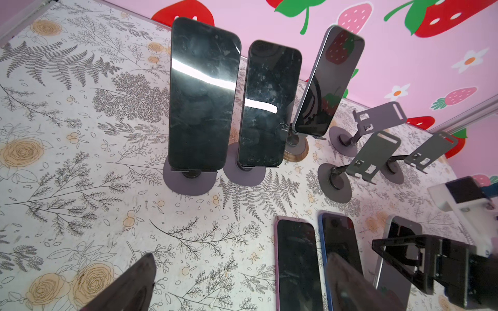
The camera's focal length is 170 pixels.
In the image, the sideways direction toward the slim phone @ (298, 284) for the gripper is right.
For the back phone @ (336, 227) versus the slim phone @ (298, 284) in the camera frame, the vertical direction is up.
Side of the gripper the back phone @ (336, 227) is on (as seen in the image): right
